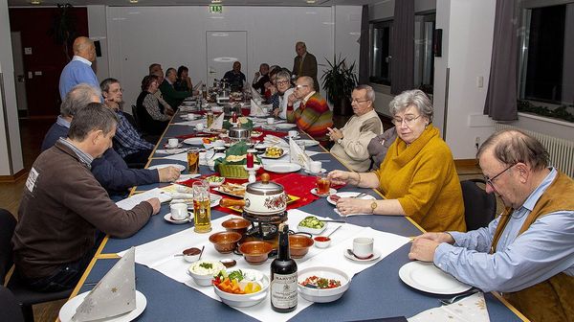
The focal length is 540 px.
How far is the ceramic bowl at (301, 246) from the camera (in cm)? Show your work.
Edge pixels: (289, 243), (313, 243)
True size: about 9.1 cm
Size in the image = 313 - 289 = 24 px
Depth = focal length * true size / size in the image = 540 * 9.1 / 24 = 204.8 cm
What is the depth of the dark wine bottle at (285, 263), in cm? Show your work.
Edge pixels: (284, 224), (284, 313)
True size: about 26.4 cm
Size in the image = 313 - 224 = 89 px
Depth = focal length * true size / size in the image = 540 * 26.4 / 89 = 160.2 cm
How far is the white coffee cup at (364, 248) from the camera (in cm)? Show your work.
Edge pixels: (351, 249), (374, 249)
True size: about 8.3 cm
Size in the image = 374 - 351 = 23 px
Depth = focal length * true size / size in the image = 540 * 8.3 / 23 = 194.9 cm
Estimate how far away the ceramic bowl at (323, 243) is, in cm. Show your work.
Edge pixels: (313, 241), (331, 241)
True size: about 6.9 cm
Size in the image = 331 - 313 = 18 px
Depth = focal length * true size / size in the image = 540 * 6.9 / 18 = 207.0 cm
